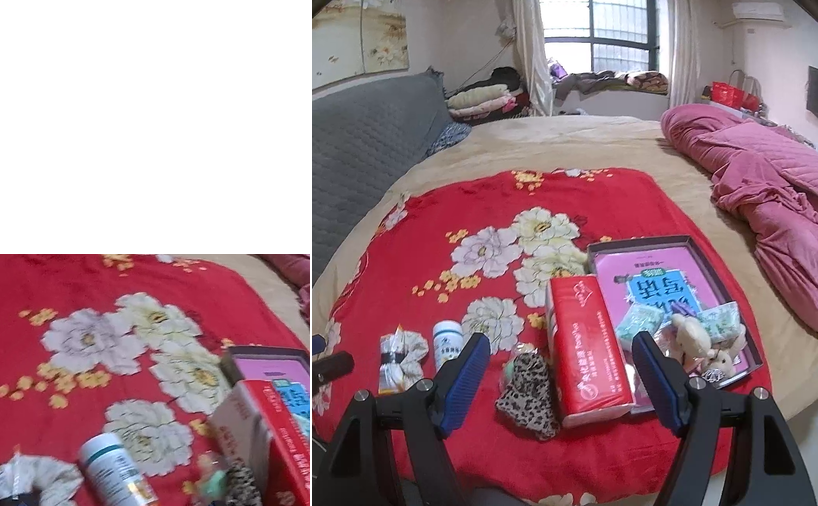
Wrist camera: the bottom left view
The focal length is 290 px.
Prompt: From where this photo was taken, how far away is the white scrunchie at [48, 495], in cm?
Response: The white scrunchie at [48, 495] is at a depth of 24.7cm.

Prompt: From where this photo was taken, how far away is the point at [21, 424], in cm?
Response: The point at [21, 424] is at a depth of 31.4cm.

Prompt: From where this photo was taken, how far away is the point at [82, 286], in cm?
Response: The point at [82, 286] is at a depth of 54.8cm.

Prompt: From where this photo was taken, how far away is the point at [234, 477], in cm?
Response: The point at [234, 477] is at a depth of 28.2cm.

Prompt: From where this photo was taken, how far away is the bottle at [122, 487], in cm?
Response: The bottle at [122, 487] is at a depth of 26.2cm.

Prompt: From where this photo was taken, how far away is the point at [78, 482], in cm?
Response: The point at [78, 482] is at a depth of 26.7cm.

